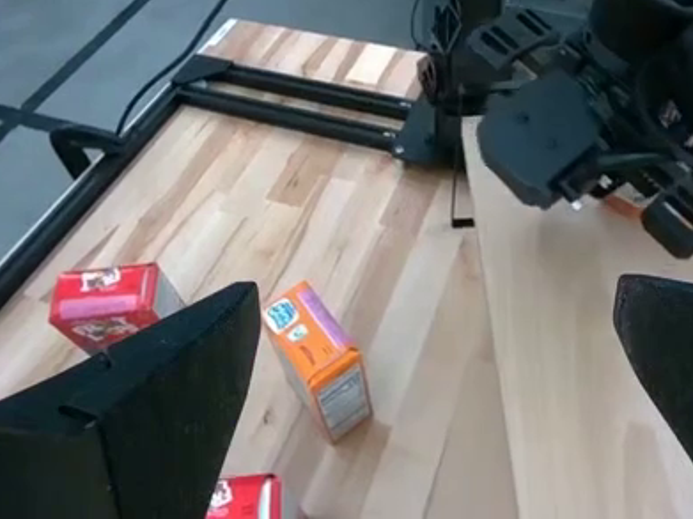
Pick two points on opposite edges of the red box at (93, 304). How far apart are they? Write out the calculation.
Physical span ≈ 8.4 cm
Edges: (54, 326), (160, 269)
Span in pixels = √((160 - 54)² + (326 - 269)²) = 120 px
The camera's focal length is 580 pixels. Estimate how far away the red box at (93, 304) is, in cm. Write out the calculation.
Depth = focal length × physical span / span in pixels = 580 × 8.4 / 120 = 40.6 cm
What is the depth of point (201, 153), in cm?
67.6
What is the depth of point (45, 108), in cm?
202.6
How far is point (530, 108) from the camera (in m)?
0.308
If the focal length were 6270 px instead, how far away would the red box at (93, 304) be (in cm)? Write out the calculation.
Depth = focal length × physical span / span in pixels = 6270 × 8.4 / 120 = 438.9 cm
